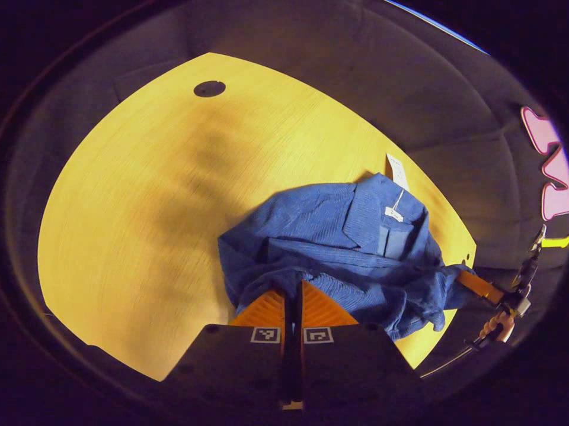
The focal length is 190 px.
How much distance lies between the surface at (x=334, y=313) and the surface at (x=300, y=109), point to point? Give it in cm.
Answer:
My estimate is 37 centimetres.
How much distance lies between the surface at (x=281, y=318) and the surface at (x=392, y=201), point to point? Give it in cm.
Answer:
My estimate is 30 centimetres.
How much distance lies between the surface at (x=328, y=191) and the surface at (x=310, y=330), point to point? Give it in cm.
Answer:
My estimate is 23 centimetres.
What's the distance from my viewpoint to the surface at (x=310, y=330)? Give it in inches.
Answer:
It's about 3 inches away.
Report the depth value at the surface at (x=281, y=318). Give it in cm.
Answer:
The camera is 9 centimetres from the surface at (x=281, y=318).
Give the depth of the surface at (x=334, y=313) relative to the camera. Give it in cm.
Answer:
Close to 9 centimetres.
